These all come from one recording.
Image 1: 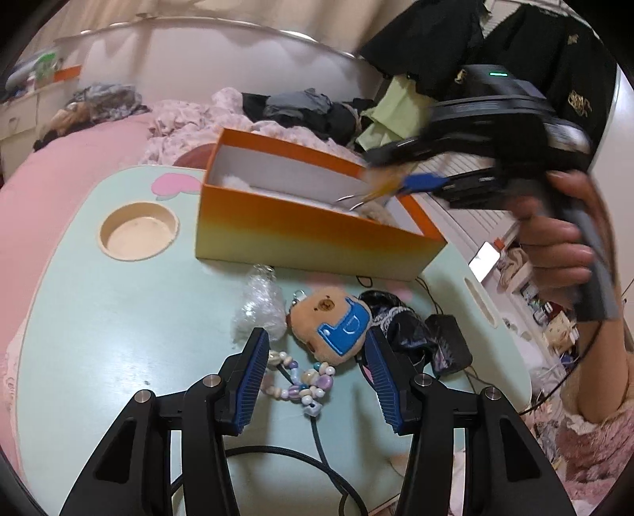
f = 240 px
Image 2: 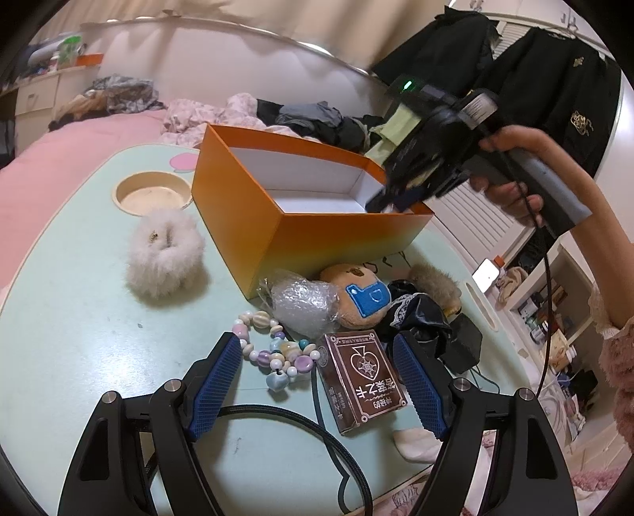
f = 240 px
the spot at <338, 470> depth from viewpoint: 9 centimetres
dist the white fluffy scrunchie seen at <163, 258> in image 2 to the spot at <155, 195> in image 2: 12 centimetres
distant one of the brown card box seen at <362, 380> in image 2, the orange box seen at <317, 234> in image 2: the orange box
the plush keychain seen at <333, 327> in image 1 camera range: 15 centimetres
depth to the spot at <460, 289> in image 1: 32 centimetres
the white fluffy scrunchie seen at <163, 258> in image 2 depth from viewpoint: 11 centimetres
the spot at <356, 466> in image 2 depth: 9 centimetres
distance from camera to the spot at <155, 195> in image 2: 18 centimetres
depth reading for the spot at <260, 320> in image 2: 14 centimetres
